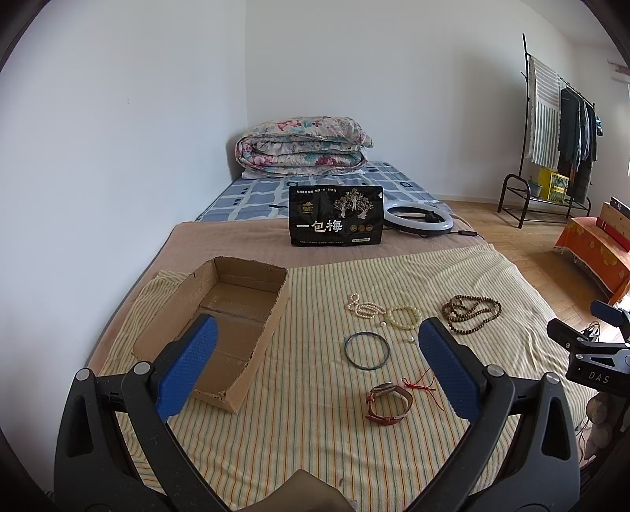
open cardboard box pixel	[221, 315]
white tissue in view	False.
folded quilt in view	True.
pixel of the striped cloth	[315, 433]
